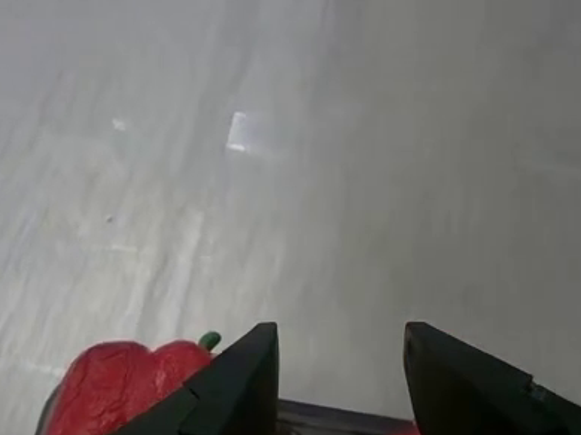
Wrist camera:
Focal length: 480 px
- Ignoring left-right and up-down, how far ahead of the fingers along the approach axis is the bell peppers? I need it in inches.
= 1.1
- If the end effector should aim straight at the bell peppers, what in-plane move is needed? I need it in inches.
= left 2.5 and down 1.1
